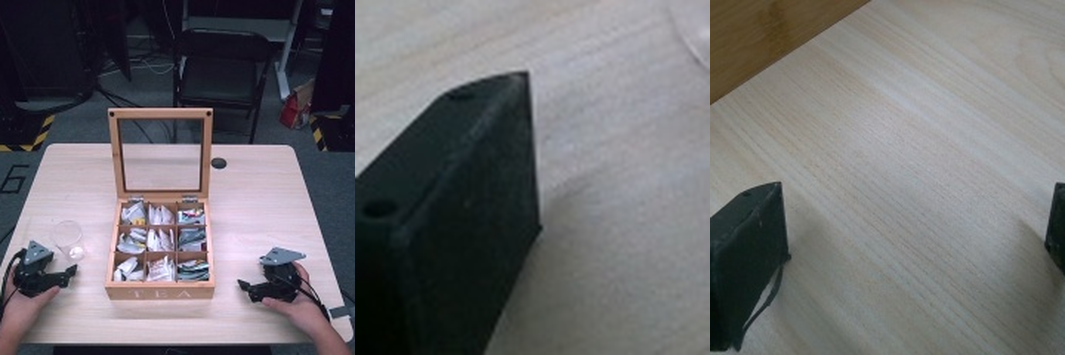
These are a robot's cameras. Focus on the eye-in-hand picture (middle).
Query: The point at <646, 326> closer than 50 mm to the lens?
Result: No.
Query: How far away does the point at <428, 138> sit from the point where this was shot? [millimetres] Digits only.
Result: 79
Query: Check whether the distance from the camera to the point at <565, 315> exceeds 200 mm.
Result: No.
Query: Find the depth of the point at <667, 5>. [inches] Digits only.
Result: 4.6
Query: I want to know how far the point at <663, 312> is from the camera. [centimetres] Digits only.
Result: 10.1
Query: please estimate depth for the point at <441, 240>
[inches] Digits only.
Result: 2.8
